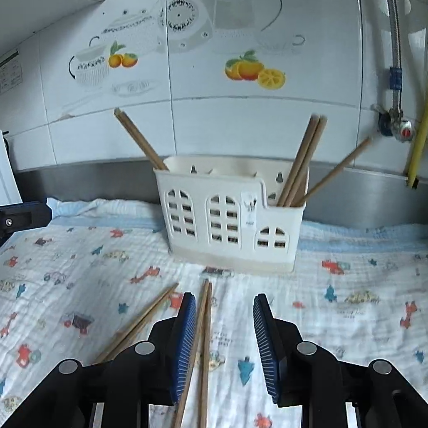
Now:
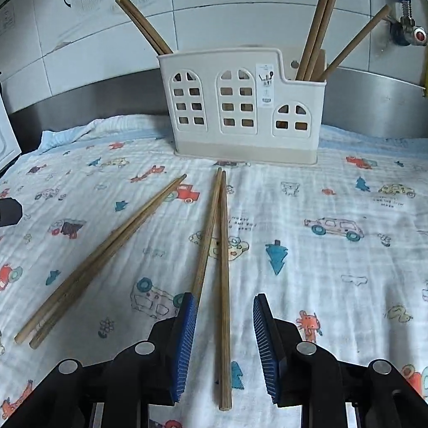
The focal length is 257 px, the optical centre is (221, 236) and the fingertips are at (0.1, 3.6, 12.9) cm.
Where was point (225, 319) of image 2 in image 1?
[203, 418]
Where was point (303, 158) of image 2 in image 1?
[281, 269]
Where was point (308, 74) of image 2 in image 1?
[288, 202]
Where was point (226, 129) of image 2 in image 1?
[214, 242]
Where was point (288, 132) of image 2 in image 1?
[268, 249]
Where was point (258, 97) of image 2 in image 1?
[242, 220]
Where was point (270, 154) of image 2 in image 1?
[251, 265]
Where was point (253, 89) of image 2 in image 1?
[238, 213]
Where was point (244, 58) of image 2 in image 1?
[231, 187]
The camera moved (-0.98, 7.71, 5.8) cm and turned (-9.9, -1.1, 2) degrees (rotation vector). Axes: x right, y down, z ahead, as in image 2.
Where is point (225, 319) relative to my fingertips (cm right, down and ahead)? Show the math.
In image 1: (203, 418)
Lens distortion: too large to triangulate
Estimated depth ≈ 15.9 cm
Right of the camera ≈ 0.2 cm
Down from the camera ≈ 5.3 cm
Offset = (right, down, depth) - fingertips = (0.2, 5.3, 15.9) - (0.1, 3.6, 12.9) = (0.1, 1.7, 3.0) cm
Between the fingers? no
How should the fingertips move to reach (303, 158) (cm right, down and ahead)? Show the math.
In image 1: (281, 269)
Lens distortion: too large to triangulate
Estimated depth ≈ 29.0 cm
Right of the camera ≈ 9.9 cm
Down from the camera ≈ -9.5 cm
Offset = (right, down, depth) - fingertips = (9.9, -9.5, 29.0) - (0.1, 3.6, 12.9) = (9.8, -13.1, 16.1) cm
Between the fingers? no
